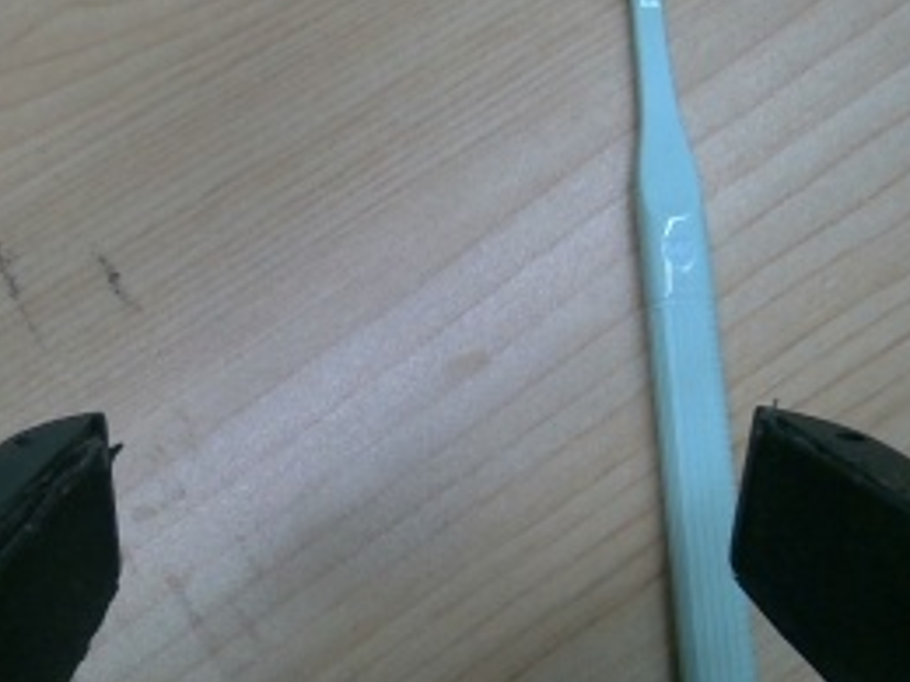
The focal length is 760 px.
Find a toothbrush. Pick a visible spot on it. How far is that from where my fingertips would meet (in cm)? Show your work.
Where the fingertips would meet: at (411, 456), depth: about 11.4 cm
Toothbrush: at (687, 389), depth: about 14.4 cm
Forward = object depth - fingertip depth = 14.4 - 11.4 = 3.0 cm
Right of the fingertips: about 5.5 cm
Down from the fingertips: about -1.1 cm
Total distance = sqrt(forward^2 + right^2 + down^2) = sqrt(3.0^2 + 5.5^2 + (-1.1)^2) = 6.4 cm
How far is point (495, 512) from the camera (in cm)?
15.1
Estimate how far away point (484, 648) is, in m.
0.147
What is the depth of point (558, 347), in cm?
15.4
